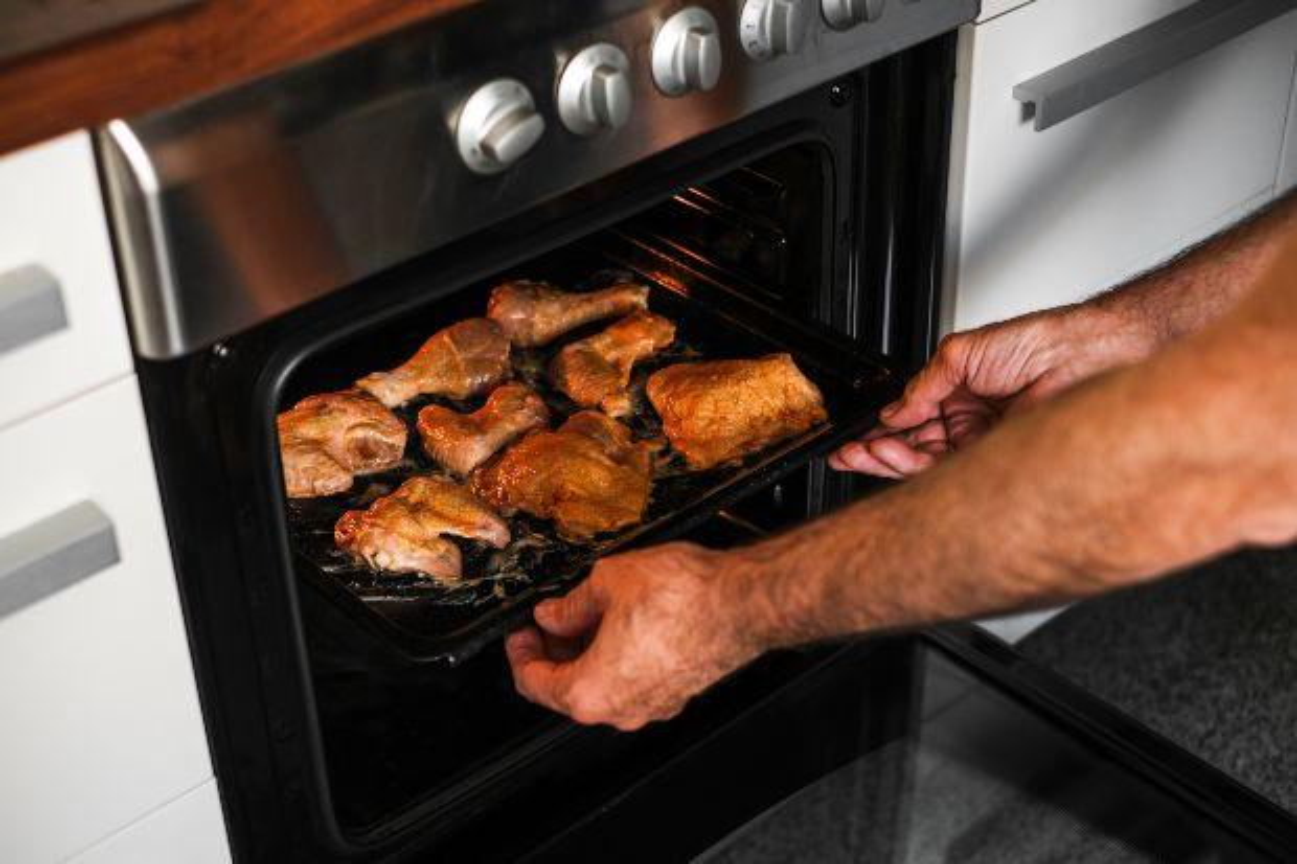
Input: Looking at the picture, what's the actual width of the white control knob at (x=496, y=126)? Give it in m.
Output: 0.05 m
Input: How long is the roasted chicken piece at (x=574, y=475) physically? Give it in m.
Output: 0.11 m
